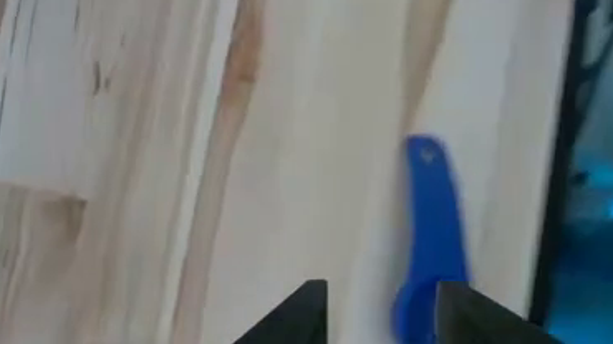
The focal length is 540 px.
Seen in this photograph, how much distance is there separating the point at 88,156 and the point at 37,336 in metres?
0.08

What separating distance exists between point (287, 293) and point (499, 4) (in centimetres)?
23.1

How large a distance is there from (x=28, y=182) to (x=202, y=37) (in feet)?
0.32

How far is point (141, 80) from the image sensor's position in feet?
0.80

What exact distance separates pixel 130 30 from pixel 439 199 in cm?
18.0

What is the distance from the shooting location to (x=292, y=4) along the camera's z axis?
28.0cm

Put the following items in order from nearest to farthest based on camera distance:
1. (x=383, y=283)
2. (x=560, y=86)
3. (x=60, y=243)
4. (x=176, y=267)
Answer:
(x=60, y=243) < (x=176, y=267) < (x=383, y=283) < (x=560, y=86)

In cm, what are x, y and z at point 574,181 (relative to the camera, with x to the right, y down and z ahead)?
(19.4, 0.6, 37.7)

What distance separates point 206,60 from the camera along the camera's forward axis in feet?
0.84

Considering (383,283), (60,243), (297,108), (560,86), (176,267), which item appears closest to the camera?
(60,243)

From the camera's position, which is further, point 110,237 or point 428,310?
point 428,310

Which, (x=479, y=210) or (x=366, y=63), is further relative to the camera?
(x=479, y=210)

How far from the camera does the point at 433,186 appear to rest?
302 mm

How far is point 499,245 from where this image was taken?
0.34m

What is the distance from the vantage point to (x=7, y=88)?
0.22 m

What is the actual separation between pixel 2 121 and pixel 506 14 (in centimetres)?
29.4

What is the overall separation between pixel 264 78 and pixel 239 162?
44 millimetres

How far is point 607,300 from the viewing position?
36.7 centimetres

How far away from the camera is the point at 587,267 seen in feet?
1.25

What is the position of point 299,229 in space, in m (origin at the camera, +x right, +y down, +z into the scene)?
(-0.003, 0.030, 0.275)

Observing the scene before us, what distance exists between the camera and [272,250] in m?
0.27

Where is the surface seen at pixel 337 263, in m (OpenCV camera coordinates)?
(0.017, 0.049, 0.285)

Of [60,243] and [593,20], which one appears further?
[593,20]
